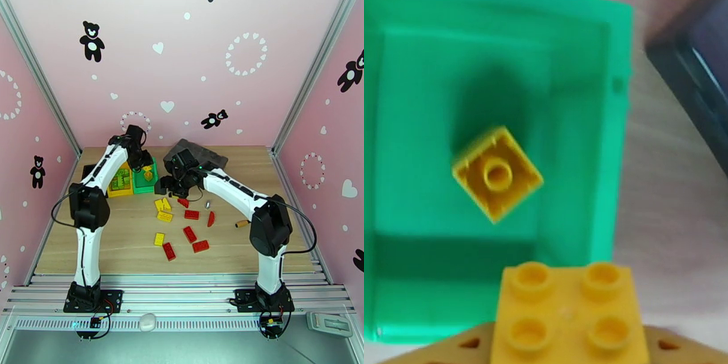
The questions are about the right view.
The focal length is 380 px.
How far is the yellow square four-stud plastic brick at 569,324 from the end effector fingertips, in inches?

0.9 in

